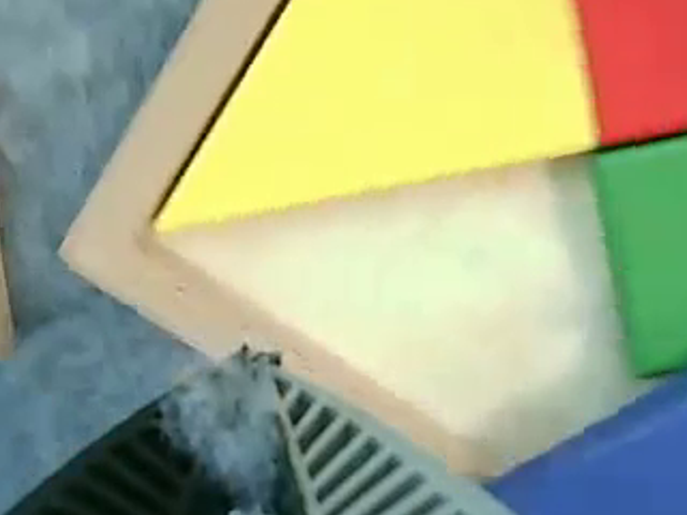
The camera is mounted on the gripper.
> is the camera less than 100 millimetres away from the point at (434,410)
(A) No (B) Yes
A
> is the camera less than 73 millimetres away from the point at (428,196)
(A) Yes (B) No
B
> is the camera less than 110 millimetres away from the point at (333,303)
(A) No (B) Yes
A
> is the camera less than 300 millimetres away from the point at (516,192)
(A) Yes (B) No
A
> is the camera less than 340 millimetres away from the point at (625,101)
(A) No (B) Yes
B
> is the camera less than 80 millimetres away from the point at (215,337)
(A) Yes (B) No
B
